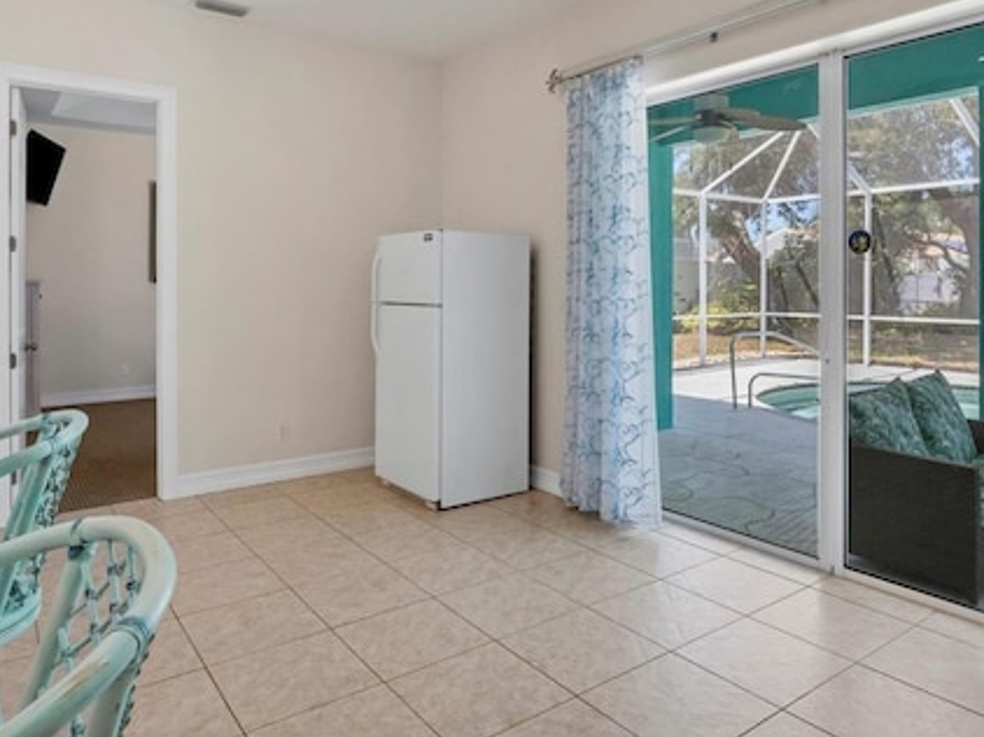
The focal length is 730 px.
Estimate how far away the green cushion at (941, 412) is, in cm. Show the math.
Edge pixels: (931, 372), (962, 463)
True size: about 36.5 cm
Size in the image = sqrt((962 - 931)^2 + (463 - 372)^2) = 96 px
Distance from the camera = focal length * true size / size in the image = 730 * 36.5 / 96 = 277.6 cm
